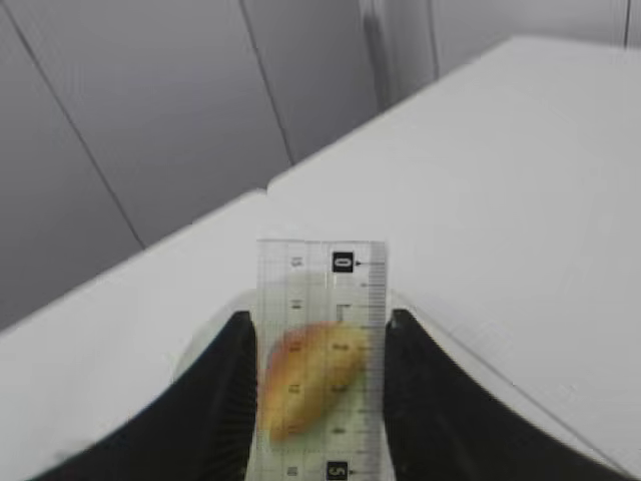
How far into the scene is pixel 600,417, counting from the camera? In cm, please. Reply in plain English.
The z-distance from the camera to pixel 600,417 is 37.3 cm.
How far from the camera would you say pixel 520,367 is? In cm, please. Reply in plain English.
The camera is separated from pixel 520,367 by 42.7 cm.
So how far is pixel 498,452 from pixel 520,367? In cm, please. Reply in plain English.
The real-world distance between pixel 498,452 and pixel 520,367 is approximately 40.3 cm.
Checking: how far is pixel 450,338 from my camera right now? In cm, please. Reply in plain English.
From the lens, pixel 450,338 is about 47.3 cm away.
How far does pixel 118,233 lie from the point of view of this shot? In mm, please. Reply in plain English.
Along the camera's viewing axis, pixel 118,233 is 1216 mm out.
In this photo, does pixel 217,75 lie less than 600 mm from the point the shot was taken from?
no
